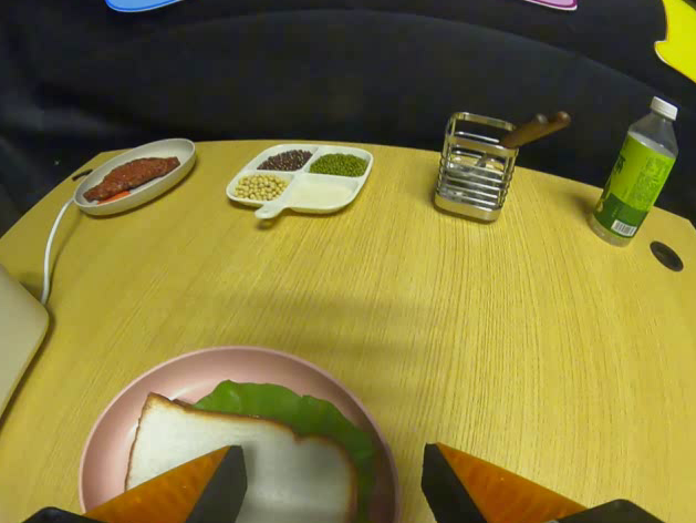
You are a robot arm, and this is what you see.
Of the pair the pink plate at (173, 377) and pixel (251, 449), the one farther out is the pink plate at (173, 377).
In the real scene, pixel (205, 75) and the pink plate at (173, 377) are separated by fifty-six centimetres, point to point.
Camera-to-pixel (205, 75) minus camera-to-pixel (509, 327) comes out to twenty-five centimetres.
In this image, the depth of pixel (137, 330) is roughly twenty-seven centimetres.
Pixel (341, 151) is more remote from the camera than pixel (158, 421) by twenty-nine centimetres.
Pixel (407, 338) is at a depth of twenty-six centimetres.
